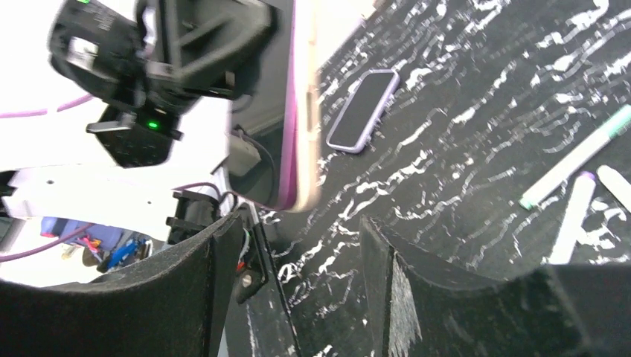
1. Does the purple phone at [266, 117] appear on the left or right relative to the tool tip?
left
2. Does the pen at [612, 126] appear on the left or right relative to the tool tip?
right
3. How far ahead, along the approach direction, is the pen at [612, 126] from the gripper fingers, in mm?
around 135 mm
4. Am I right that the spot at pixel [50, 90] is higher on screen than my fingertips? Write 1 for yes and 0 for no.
1
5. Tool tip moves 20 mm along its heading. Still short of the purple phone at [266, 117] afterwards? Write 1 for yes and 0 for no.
1
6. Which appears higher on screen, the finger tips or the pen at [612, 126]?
the pen at [612, 126]
